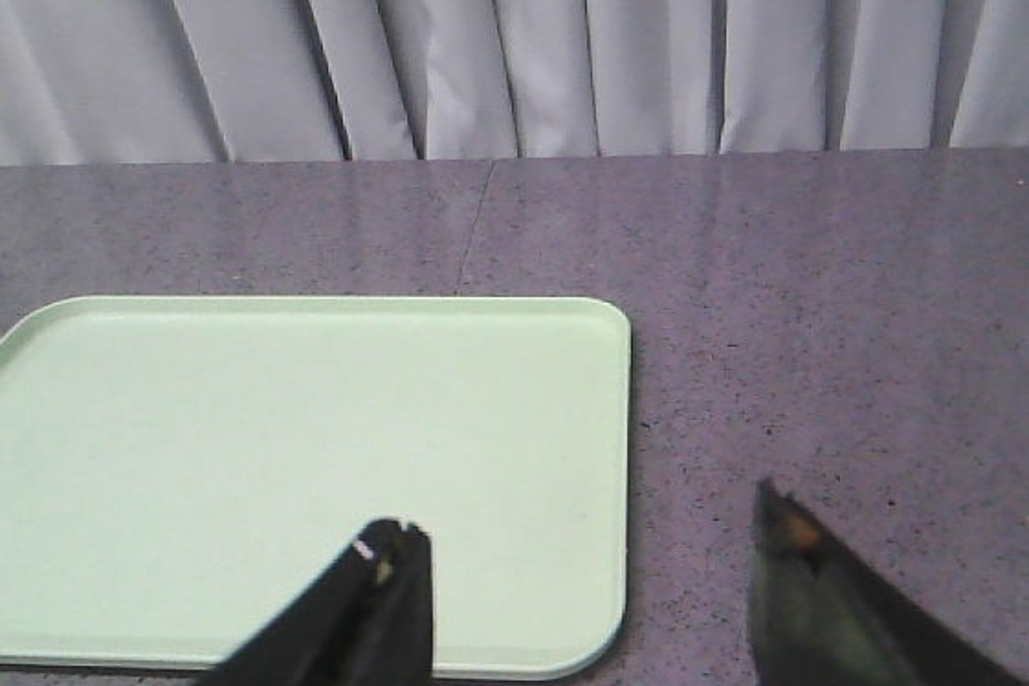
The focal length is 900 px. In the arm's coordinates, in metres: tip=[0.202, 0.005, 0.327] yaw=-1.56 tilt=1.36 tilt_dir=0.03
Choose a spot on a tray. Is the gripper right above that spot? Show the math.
Tray: at (191, 450)
Going straight down, the gripper lands: below the picture
Offset right in the picture ≈ -0.215 m
Offset up in the picture ≈ 0.277 m
Picture right, in the arm's axes = (cos(yaw), sin(yaw)) = (cos(-1.56), sin(-1.56)) = (0.011, -1.000)
Picture up, in the arm's axes = (-sin(yaw), cos(yaw)) = (1.000, 0.011)
Move = offset right × picture right + offset up × picture up = -0.215 × (0.011, -1.000) + 0.277 × (1.000, 0.011) = (0.275, 0.218) m
Goal = tip + move = (0.202, 0.005) + (0.275, 0.218) = (0.477, 0.223) m
Length of the move = √(0.275² + 0.218²) = 0.351 m
Lined up (within 0.02 m)? 0.351 ≥ 0.02, so no
